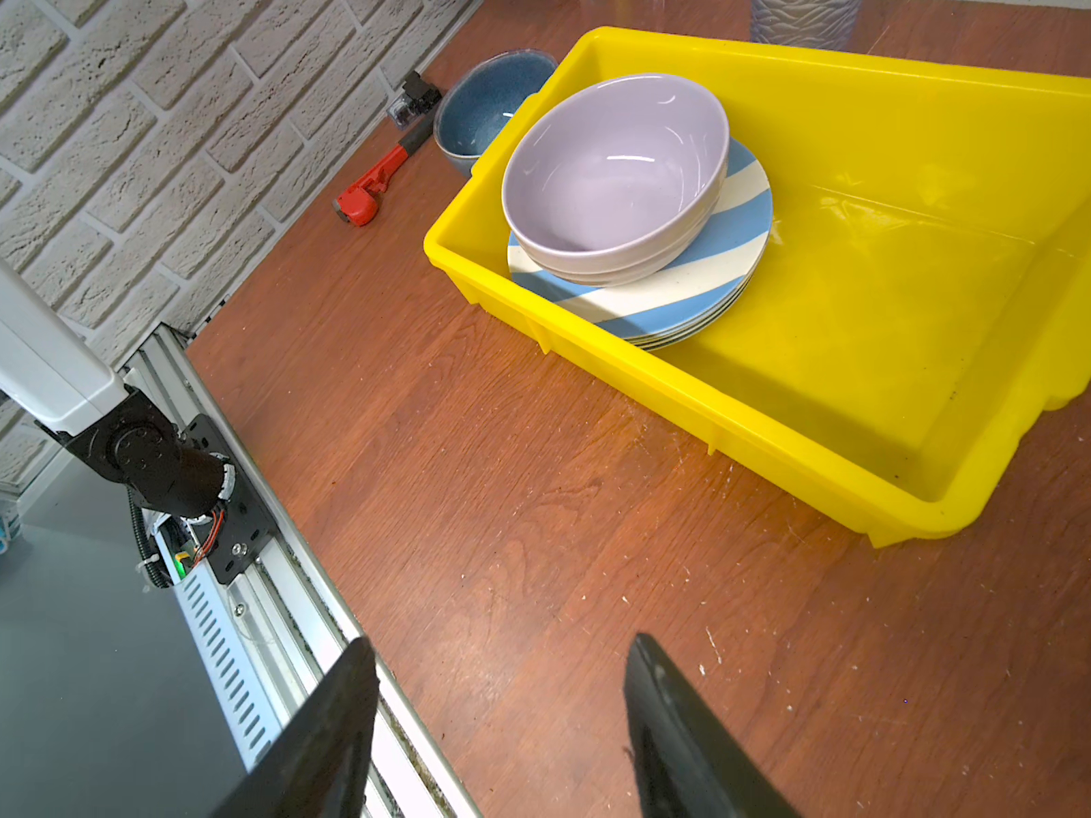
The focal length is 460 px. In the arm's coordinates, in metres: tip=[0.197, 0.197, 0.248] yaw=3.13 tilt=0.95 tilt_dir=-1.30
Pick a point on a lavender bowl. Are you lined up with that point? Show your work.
Lavender bowl: at (614, 177)
Going straight down, the gripper lands at: (633, 635)
Gap right in the image ≈ 0.032 m, ignoring height (the point only appears left of the landing spot because of the viewpoint)
Gap up in the image ≈ 0.312 m
Image right, in the arm's axes = (cos(yaw), sin(yaw)) = (cos(3.13), sin(3.13)) = (-1.000, 0.012)
Image up, in the arm's axes = (-sin(yaw), cos(yaw)) = (-0.012, -1.000)
Move = gap right × image right + gap up × image up = 0.032 × (-1.000, 0.012) + 0.312 × (-0.012, -1.000) = (-0.036, -0.312) m
Goal = tip + move = (0.197, 0.197) + (-0.036, -0.312) = (0.161, -0.115) m
Length of the move = √((-0.036)² + (-0.312)²) = 0.314 m
Lined up (within 0.02 m)? 0.314 ≥ 0.02, so no
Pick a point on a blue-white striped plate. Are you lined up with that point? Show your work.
Blue-white striped plate: at (655, 311)
Going straight down, the gripper lands at: (633, 635)
Gap right in the image ≈ 0.046 m
Gap up in the image ≈ 0.200 m
Image right, in the arm's axes = (cos(yaw), sin(yaw)) = (cos(3.13), sin(3.13)) = (-1.000, 0.012)
Image up, in the arm's axes = (-sin(yaw), cos(yaw)) = (-0.012, -1.000)
Move = gap right × image right + gap up × image up = 0.046 × (-1.000, 0.012) + 0.200 × (-0.012, -1.000) = (-0.048, -0.199) m
Goal = tip + move = (0.197, 0.197) + (-0.048, -0.199) = (0.149, -0.002) m
Length of the move = √((-0.048)² + (-0.199)²) = 0.205 m
Lined up (within 0.02 m)? 0.205 ≥ 0.02, so no
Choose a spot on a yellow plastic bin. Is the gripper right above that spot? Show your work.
Yellow plastic bin: at (928, 313)
Going straight down, the gripper lands at: (633, 635)
Gap right in the image ≈ 0.217 m
Gap up in the image ≈ 0.182 m
Image right, in the arm's axes = (cos(yaw), sin(yaw)) = (cos(3.13), sin(3.13)) = (-1.000, 0.012)
Image up, in the arm's axes = (-sin(yaw), cos(yaw)) = (-0.012, -1.000)
Move = gap right × image right + gap up × image up = 0.217 × (-1.000, 0.012) + 0.182 × (-0.012, -1.000) = (-0.219, -0.179) m
Goal = tip + move = (0.197, 0.197) + (-0.219, -0.179) = (-0.022, 0.018) m
Length of the move = √((-0.219)² + (-0.179)²) = 0.283 m
Lined up (within 0.02 m)? 0.283 ≥ 0.02, so no
